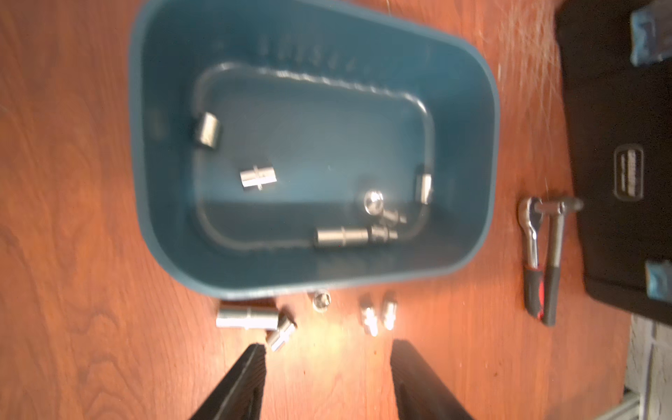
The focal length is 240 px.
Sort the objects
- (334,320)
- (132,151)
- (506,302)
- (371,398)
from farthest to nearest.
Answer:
(506,302)
(371,398)
(334,320)
(132,151)

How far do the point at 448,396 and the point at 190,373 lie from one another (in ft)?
0.71

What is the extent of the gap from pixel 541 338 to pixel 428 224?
0.912 feet

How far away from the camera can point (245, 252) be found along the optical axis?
0.645ft

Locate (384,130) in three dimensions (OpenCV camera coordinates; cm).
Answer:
(5.2, -7.6, 23.0)

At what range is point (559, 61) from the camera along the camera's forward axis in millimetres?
302

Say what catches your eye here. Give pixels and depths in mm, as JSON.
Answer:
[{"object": "box", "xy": [487, 152], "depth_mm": 199}, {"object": "ratchet wrench", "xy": [532, 254], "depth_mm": 303}]

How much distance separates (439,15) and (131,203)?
0.32m

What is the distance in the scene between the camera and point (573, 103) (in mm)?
300

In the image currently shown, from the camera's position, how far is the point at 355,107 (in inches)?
8.62

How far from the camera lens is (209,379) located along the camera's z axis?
0.664 feet

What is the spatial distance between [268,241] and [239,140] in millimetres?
82

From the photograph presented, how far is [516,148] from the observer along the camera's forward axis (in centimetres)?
29.1

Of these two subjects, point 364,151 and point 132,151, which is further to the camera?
point 364,151

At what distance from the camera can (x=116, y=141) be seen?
6.64 inches

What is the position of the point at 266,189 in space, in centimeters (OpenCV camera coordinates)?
(-5.6, -1.9, 20.1)

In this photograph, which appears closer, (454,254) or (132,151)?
(132,151)

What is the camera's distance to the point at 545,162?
1.015 ft
